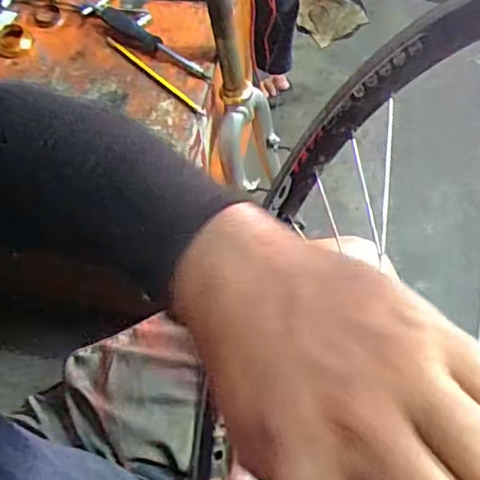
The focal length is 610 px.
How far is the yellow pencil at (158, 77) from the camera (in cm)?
74.7
